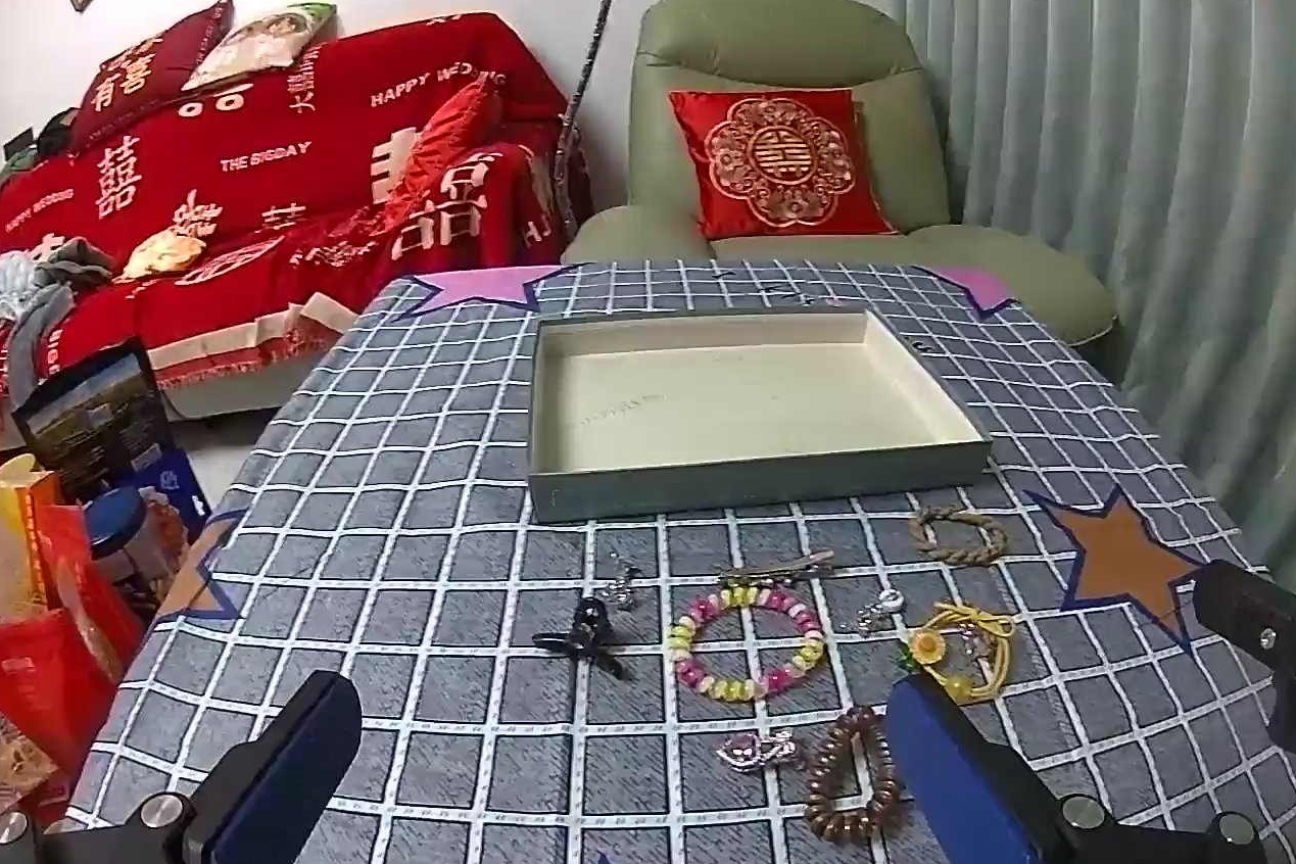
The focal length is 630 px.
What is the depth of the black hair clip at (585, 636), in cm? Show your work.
Physical size ≈ 3.1 cm
Edge pixels: (577, 660), (600, 599)
Size in the image = √((600 - 577)² + (660 - 599)²) = 65 px
Distance = focal length × physical size / size in the image = 630 × 3.1 / 65 = 30.0 cm
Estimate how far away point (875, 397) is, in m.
0.453
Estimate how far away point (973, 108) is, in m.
1.152
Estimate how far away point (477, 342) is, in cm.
55.4
